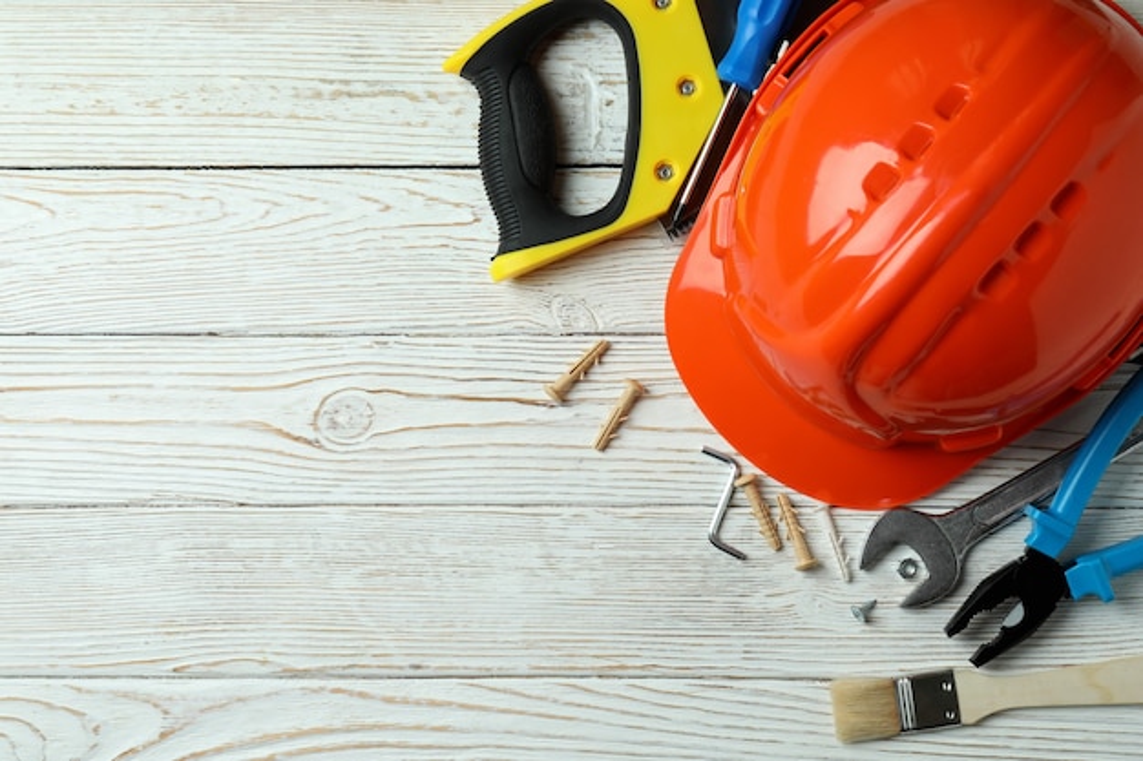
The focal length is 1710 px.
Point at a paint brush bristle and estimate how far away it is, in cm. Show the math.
Position in the image: (864, 708)
Edges: (833, 701), (899, 716)
Apparent size = sqrt((899 - 833)^2 + (716 - 701)^2) = 68 px
Real size ≈ 4.0 cm
Depth = focal length * real size / apparent size = 1710 * 4.0 / 68 = 100.6 cm
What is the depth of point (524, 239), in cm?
104.9
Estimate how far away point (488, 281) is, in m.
1.071
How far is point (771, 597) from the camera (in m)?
1.038
